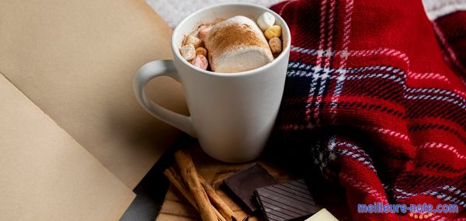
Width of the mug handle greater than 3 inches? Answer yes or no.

No.

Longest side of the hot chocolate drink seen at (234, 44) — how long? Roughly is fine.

3 inches.

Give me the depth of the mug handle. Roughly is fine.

20 inches.

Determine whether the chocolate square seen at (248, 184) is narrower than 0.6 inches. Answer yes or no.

No.

